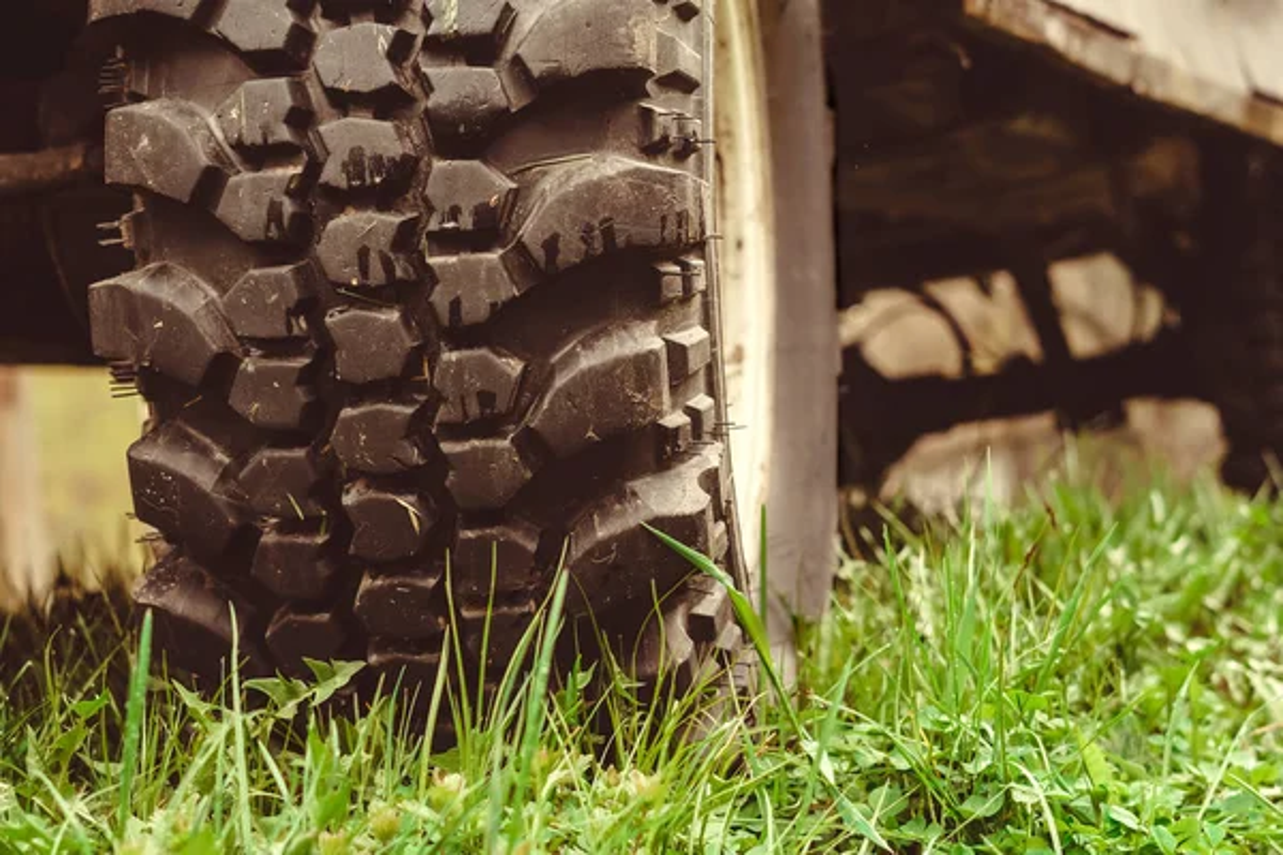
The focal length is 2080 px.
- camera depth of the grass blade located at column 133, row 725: 70.4 centimetres
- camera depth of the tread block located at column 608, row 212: 82.8 centimetres
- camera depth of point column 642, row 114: 84.3 centimetres
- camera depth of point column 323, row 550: 86.0 centimetres
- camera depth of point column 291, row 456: 85.1 centimetres
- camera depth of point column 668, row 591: 86.8 centimetres
